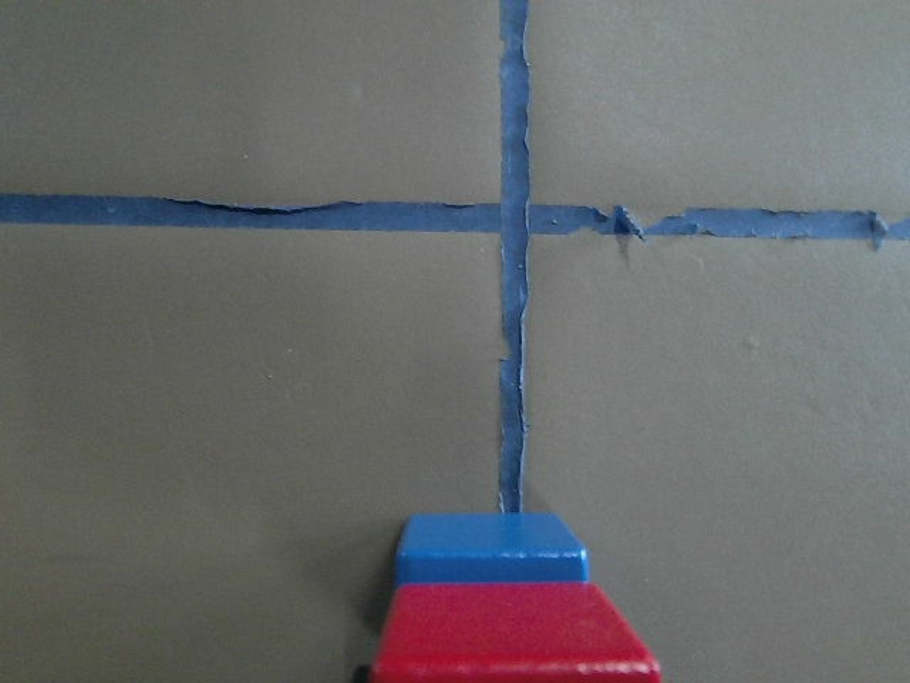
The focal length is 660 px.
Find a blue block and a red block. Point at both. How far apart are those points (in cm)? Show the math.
Blue block: at (529, 547), depth ≈ 17.7 cm
Red block: at (465, 632), depth ≈ 13.8 cm
Gap across the image ≈ 1.9 cm
Depth gap = 17.7 − 13.8 = 3.9 cm
Total distance = √(gap across the image² + depth gap²) = √(1.9² + 3.9²) = 4.3 cm
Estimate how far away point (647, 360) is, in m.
0.224
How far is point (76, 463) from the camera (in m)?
0.216
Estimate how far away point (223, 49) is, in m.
0.225
